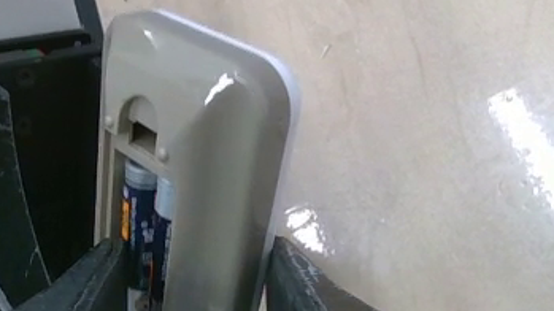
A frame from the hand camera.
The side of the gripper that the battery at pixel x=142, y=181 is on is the left.
